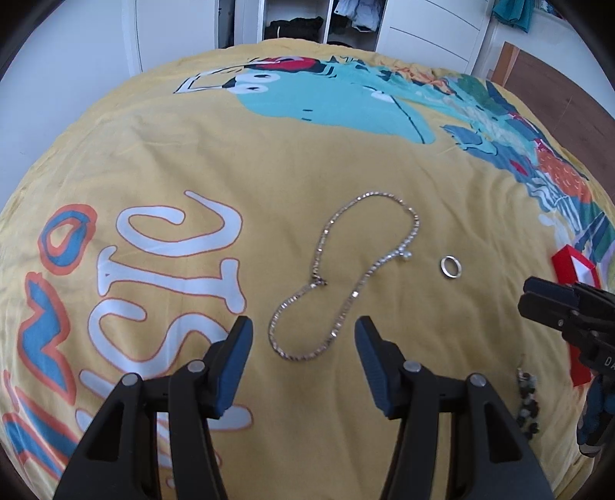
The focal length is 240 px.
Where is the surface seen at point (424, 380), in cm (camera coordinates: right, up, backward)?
(4.2, -4.3, -6.8)

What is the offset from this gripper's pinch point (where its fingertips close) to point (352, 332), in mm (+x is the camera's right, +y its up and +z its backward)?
(30, -11, -9)

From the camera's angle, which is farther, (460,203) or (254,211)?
(460,203)

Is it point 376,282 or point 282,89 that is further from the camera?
point 282,89

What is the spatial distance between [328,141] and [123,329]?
0.26m

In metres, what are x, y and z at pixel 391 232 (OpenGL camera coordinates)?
(0.071, 0.022, -0.184)

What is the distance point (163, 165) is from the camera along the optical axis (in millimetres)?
189

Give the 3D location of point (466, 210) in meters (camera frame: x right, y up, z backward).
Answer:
(0.179, 0.054, -0.212)

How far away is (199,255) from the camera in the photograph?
0.15 metres

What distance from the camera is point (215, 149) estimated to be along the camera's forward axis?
0.693 feet

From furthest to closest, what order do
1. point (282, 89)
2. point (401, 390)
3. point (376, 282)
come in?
point (282, 89)
point (376, 282)
point (401, 390)

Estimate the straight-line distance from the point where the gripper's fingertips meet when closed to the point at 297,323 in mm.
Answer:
10

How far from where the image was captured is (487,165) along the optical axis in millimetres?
283

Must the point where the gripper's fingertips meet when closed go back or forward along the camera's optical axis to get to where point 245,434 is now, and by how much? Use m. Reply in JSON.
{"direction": "back", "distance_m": 0.033}

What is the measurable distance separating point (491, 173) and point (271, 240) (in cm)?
36.1

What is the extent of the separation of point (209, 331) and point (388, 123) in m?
0.34

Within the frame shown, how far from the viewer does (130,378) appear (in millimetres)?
61

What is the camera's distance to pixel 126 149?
0.20 meters

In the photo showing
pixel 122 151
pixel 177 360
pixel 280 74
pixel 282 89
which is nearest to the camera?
pixel 177 360

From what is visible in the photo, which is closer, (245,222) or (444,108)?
(245,222)

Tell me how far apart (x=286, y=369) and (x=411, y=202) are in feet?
0.59

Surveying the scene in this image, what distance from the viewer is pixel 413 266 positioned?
0.559ft

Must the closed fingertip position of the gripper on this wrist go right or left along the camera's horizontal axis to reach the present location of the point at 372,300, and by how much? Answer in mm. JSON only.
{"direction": "right", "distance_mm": 46}

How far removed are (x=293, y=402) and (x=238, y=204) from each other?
0.15m

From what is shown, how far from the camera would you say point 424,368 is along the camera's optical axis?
74mm

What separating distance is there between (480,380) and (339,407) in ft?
0.26

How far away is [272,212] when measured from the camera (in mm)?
181
